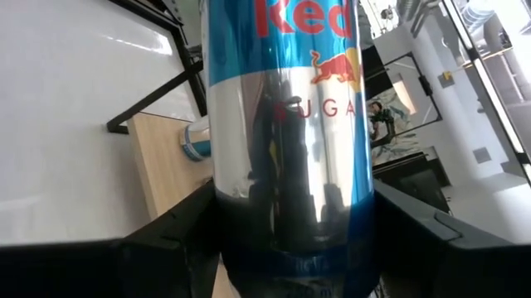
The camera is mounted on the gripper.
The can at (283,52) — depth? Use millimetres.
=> 74
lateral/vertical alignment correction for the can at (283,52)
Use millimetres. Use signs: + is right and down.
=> (-5, -55)
